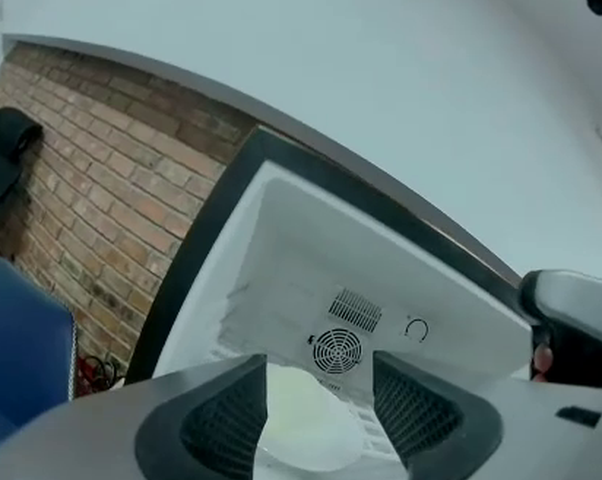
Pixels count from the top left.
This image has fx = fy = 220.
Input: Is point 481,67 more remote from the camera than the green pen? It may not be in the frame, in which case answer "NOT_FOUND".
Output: NOT_FOUND
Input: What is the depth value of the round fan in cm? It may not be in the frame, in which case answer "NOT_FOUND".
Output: 32.9
